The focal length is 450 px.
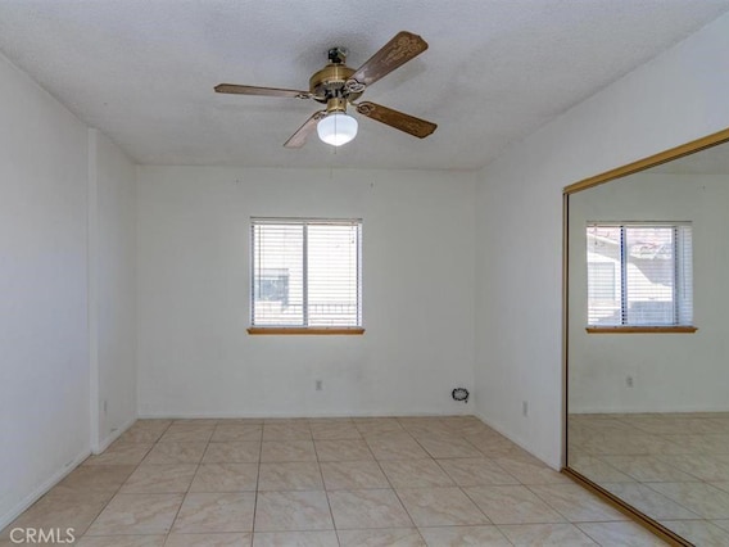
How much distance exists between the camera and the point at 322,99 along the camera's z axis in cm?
222

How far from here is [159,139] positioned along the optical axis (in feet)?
12.0

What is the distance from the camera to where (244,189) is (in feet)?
14.9

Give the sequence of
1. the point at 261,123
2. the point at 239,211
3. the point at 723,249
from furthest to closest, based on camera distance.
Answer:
the point at 239,211, the point at 261,123, the point at 723,249

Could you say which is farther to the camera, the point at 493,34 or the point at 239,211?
the point at 239,211

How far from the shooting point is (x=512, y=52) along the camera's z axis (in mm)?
2351

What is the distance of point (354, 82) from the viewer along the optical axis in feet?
6.69

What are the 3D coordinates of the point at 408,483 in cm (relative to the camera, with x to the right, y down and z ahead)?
(29, 141, 307)

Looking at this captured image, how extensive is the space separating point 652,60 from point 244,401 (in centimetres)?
416

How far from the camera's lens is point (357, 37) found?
214 cm

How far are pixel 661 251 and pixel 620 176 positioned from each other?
515mm

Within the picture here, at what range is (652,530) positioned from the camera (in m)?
2.51

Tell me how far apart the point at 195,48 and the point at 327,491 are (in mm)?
2693

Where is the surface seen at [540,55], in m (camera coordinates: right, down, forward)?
(0.91, -1.13, 2.40)

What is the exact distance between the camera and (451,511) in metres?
2.69

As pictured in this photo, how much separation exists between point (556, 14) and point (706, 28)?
73 cm

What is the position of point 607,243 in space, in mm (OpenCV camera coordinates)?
(1537, -192, 2942)

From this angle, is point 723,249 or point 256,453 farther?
point 256,453

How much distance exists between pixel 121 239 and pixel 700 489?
4420 millimetres

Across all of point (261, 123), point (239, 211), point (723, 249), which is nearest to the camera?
point (723, 249)

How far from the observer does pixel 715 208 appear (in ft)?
7.23

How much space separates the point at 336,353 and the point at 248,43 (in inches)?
122

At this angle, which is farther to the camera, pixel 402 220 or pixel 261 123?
pixel 402 220
